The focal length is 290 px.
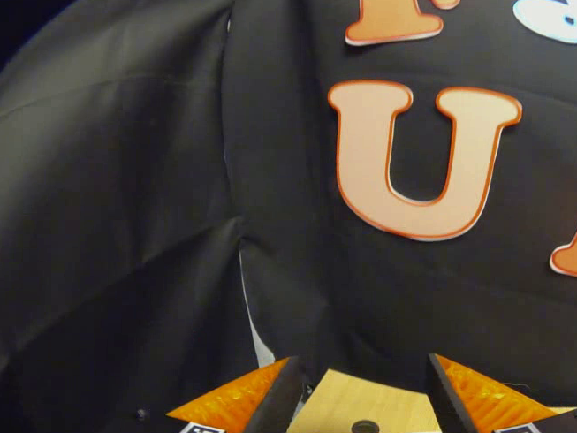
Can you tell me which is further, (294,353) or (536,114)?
(294,353)

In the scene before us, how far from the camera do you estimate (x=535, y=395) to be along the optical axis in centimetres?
34.2

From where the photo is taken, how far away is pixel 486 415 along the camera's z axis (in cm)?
5.7

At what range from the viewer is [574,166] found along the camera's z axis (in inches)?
9.92

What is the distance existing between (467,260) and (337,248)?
29.8cm

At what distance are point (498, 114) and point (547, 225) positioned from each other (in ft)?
0.72

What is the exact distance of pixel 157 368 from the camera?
0.56m

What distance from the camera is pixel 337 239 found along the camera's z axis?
2.058ft

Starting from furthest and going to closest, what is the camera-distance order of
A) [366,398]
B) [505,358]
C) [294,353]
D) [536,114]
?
[294,353] → [366,398] → [505,358] → [536,114]

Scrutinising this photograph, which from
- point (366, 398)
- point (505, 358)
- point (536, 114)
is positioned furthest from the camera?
point (366, 398)

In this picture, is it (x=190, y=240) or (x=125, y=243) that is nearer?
(x=125, y=243)

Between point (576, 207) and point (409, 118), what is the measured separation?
1.077 feet

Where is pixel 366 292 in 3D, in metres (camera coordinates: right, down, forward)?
(0.175, 0.200, 0.609)

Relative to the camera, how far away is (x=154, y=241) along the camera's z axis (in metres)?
0.55

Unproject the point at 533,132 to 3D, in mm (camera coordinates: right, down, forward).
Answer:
(349, -161, 289)

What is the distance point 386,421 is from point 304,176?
0.67 metres

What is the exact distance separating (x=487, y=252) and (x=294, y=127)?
1.655ft

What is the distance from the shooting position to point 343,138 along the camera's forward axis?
0.53 meters

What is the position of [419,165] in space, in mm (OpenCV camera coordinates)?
(218, -104, 439)

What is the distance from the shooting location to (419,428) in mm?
397

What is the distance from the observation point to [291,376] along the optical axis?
0.12 metres

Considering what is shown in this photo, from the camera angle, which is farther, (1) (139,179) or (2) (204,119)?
(2) (204,119)

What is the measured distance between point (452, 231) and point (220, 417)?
46.8 centimetres
